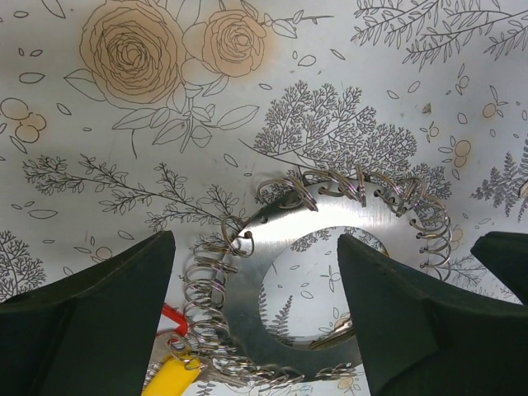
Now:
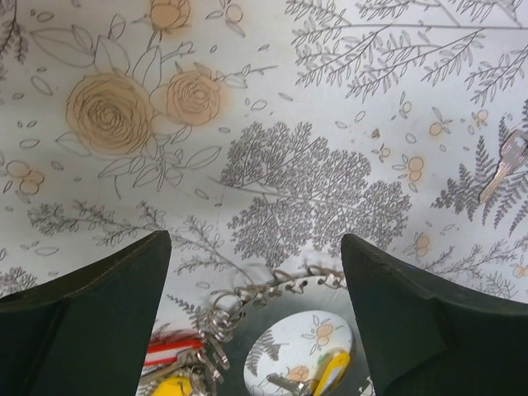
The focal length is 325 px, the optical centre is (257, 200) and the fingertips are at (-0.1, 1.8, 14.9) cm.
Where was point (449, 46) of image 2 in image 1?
[519, 15]
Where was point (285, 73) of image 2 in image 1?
[340, 25]
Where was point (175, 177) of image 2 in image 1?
[202, 138]
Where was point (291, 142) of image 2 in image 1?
[337, 109]
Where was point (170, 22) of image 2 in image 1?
out of view
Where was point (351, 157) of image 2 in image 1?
[398, 134]
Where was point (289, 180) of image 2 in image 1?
[329, 153]
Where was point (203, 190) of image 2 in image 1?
[232, 156]
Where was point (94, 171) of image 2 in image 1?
[108, 120]
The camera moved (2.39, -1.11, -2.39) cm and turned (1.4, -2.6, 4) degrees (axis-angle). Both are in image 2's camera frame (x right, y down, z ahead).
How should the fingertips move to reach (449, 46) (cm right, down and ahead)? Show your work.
In image 1: (519, 15)
Lens distortion: small
With the camera's turn undone = (519, 15) rotated by (-1.4, 2.6, -4) degrees = (526, 0)
Parallax in x = 526 − 449 = 77 px
Pixels from centre = 526 − 257 = 269 px
Depth = (focal length × move right − pixels from centre × move ahead) / parallax = (325 × 2.39 − 269 × (-2.39)) / 77 = (776.75 − (-642.91)) / 77 = 1419.66 / 77 = 18.4 cm
Right of the camera ≈ 11.0 cm
Down from the camera ≈ -8.9 cm
From the fingertips = (right, down, depth) − fingertips = (11.0, -8.9, 18.4) − (-0.1, 1.8, 14.9) = (11.1, -10.7, 3.5) cm
Between the fingers? no
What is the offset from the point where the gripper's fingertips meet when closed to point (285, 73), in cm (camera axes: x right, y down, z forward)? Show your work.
In image 1: (340, 25)
Lens distortion: small
With the camera's turn undone = (340, 25) rotated by (-1.4, 2.6, -4) degrees = (343, 27)
Parallax in x = 343 − 285 = 58 px
Pixels from centre = 343 − 257 = 86 px
Depth = (focal length × move right − pixels from centre × move ahead) / parallax = (325 × 2.39 − 86 × (-2.39)) / 58 = (776.75 − (-205.54)) / 58 = 982.29 / 58 = 16.9 cm
Right of the camera = (x − centre x) × depth / focal length = (285 − 257) × 16.9 / 325 = 1.5 cm
Down from the camera = (y − centre y) × depth / focal length = (73 − 200) × 16.9 / 325 = -6.6 cm
From the fingertips = (right, down, depth) − fingertips = (1.5, -6.6, 16.9) − (-0.1, 1.8, 14.9) = (1.6, -8.4, 2.0) cm
Between the fingers? no
